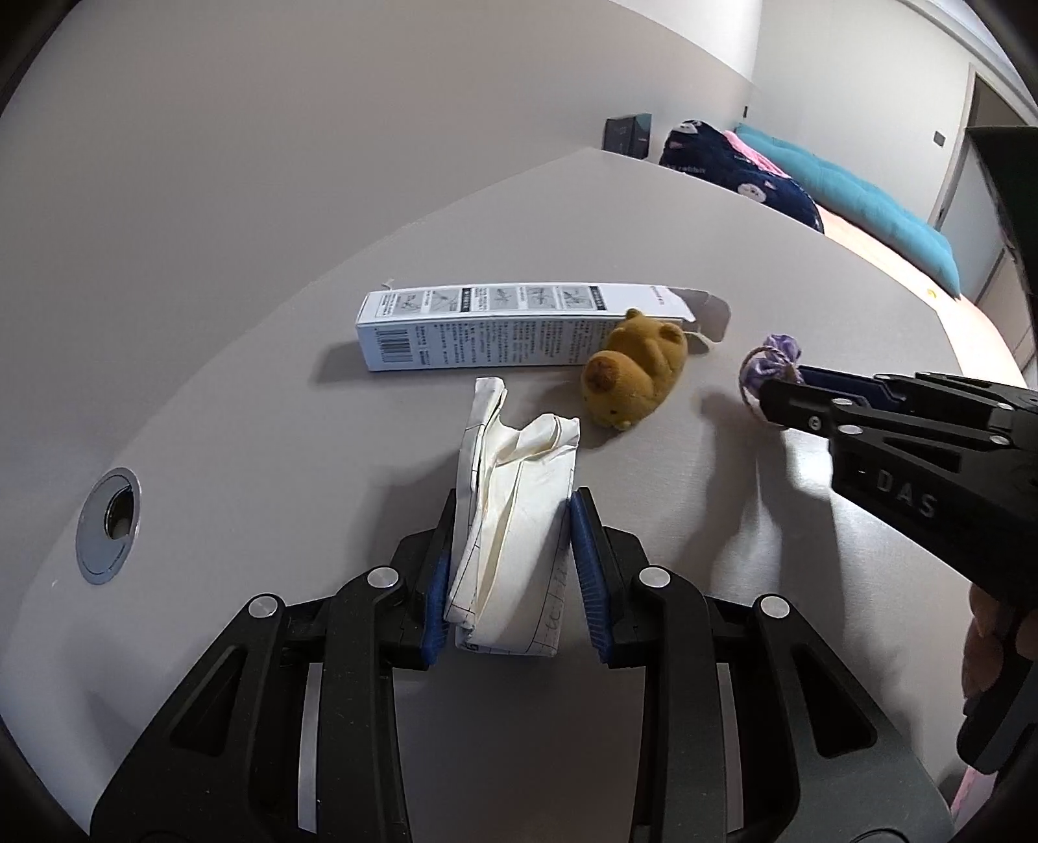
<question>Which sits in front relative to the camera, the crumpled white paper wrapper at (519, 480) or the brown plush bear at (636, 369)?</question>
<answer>It's the crumpled white paper wrapper.</answer>
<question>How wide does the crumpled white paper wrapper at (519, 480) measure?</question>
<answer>That'd be about 3.1 centimeters.</answer>
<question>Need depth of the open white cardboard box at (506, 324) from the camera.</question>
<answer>Roughly 15.8 centimeters from the viewpoint.</answer>
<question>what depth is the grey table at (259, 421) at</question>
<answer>15.3 centimeters.</answer>
